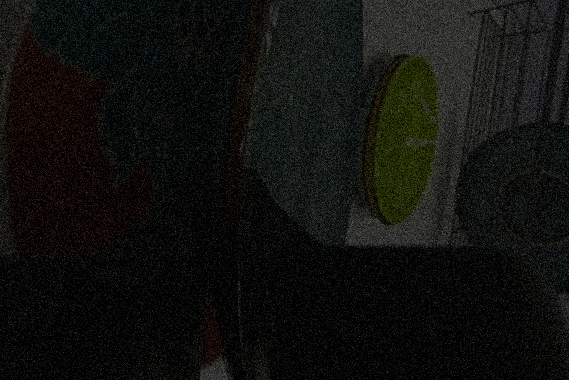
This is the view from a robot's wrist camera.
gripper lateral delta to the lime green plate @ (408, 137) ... right by 16.2 centimeters
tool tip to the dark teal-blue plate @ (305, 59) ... 9.4 centimeters
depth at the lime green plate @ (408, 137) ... 43.7 centimeters
